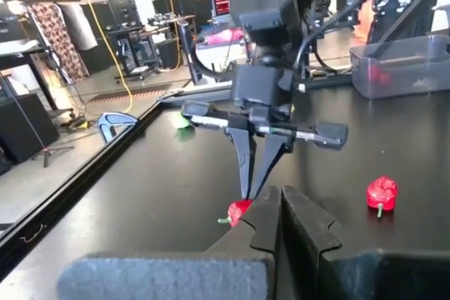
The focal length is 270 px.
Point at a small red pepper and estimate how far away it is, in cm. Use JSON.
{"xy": [382, 190], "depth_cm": 26.5}
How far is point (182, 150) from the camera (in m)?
0.47
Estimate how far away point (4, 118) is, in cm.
255.1
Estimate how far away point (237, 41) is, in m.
1.62
